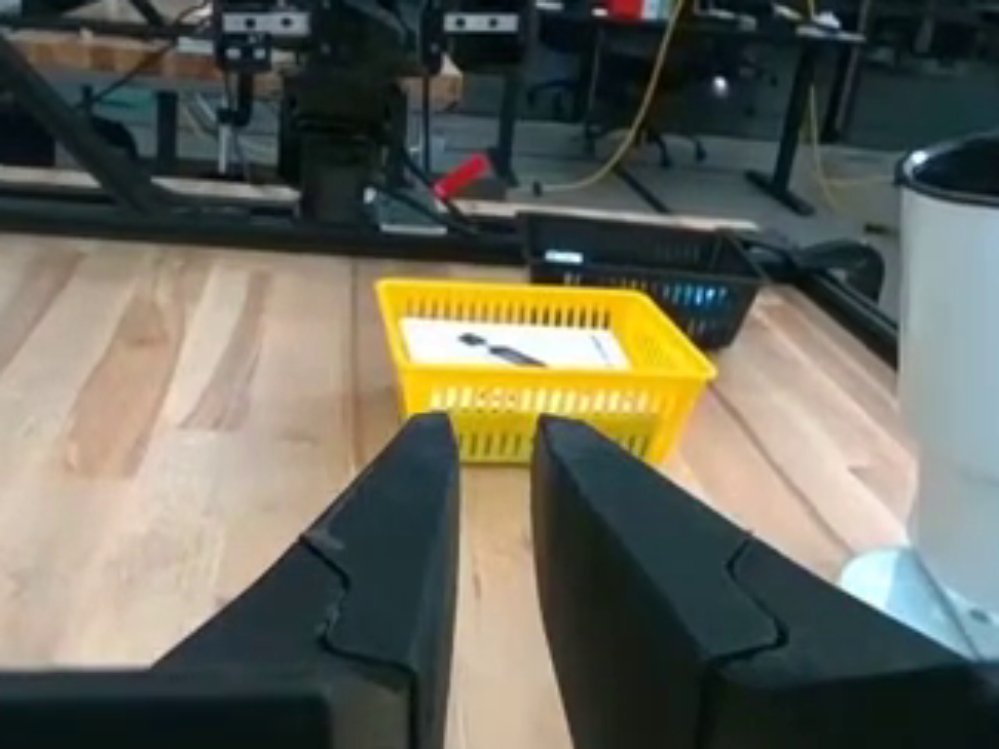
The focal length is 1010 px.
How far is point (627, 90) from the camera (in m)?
4.358
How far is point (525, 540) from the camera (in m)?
0.426
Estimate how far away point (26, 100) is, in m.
0.705
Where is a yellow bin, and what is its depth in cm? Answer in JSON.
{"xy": [494, 396], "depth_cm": 46.0}
